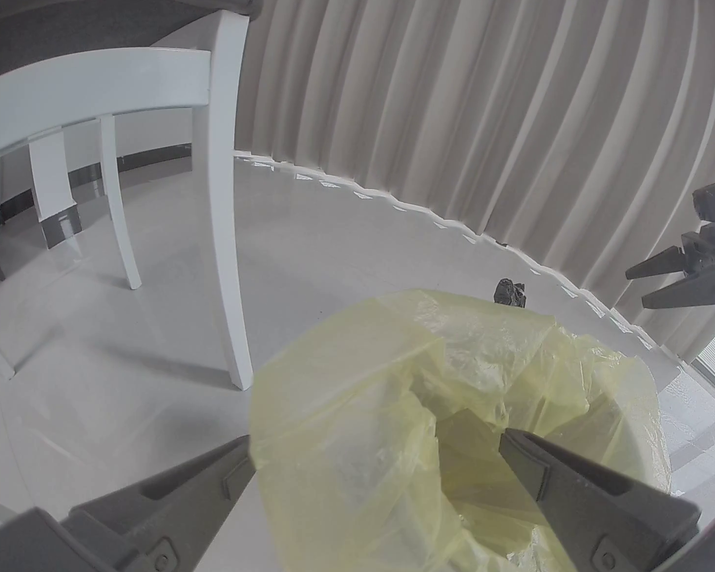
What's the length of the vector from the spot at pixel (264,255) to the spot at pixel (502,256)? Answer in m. 1.014 m
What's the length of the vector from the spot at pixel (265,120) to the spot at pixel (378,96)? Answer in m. 0.762 m
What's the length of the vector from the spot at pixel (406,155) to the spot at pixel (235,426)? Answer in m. 1.288 m
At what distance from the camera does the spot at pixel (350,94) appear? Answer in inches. 45.4 in
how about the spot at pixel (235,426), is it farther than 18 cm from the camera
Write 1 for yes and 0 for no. 1
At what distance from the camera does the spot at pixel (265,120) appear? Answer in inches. 56.5 in
